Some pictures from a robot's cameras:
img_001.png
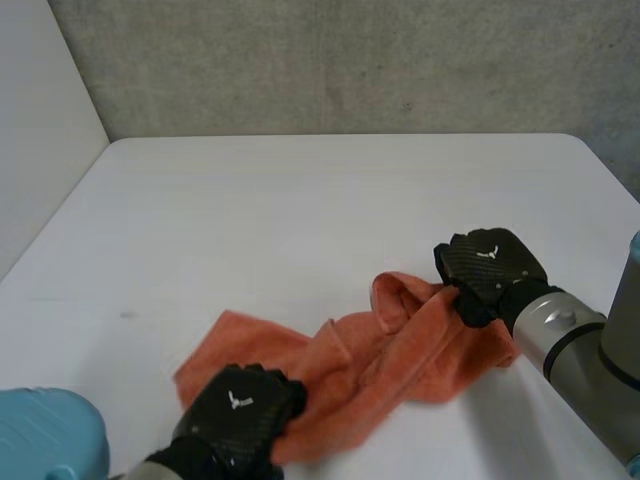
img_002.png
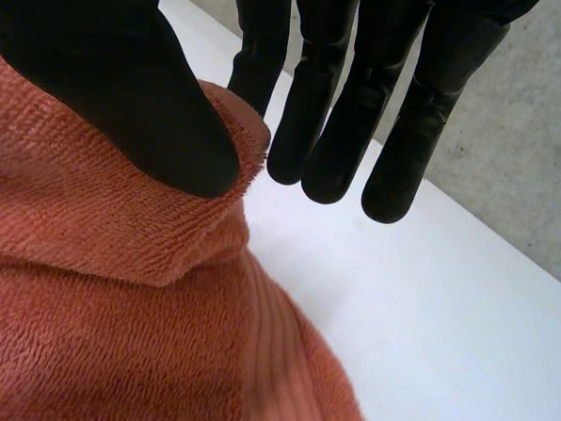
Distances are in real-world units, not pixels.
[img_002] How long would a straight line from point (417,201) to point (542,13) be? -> 32.5 centimeters
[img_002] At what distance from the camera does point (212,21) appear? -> 82.8 centimeters
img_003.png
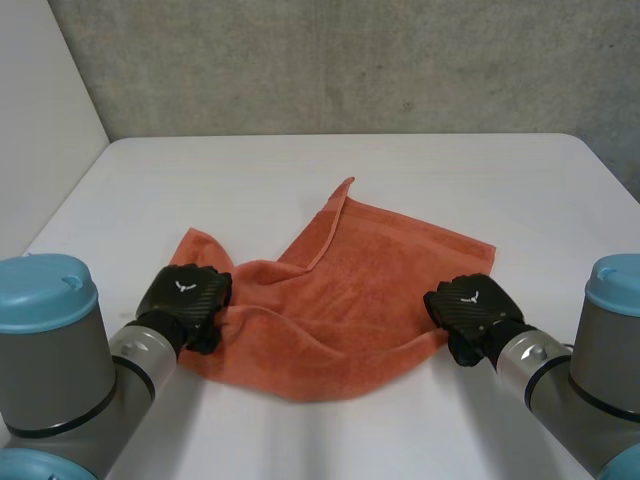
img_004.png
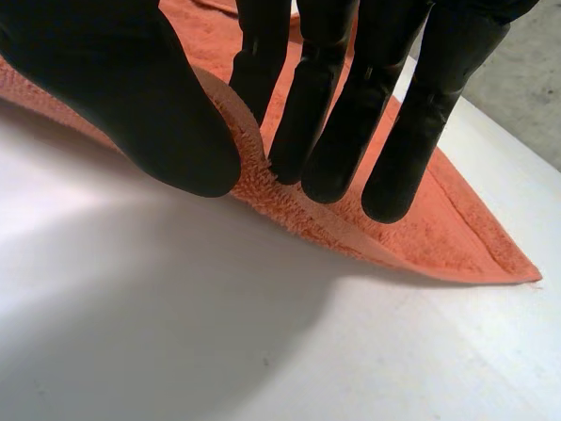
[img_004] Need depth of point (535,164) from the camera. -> 56.2 centimeters
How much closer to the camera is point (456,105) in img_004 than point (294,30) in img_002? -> 16.8 centimeters
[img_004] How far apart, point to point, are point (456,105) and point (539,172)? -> 15.7 centimeters
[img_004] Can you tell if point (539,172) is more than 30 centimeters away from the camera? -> yes
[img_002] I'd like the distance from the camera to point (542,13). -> 55.3 centimeters
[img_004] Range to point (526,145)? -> 60.6 centimeters
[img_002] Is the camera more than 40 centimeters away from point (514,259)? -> yes
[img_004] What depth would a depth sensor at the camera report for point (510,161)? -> 53.8 centimeters
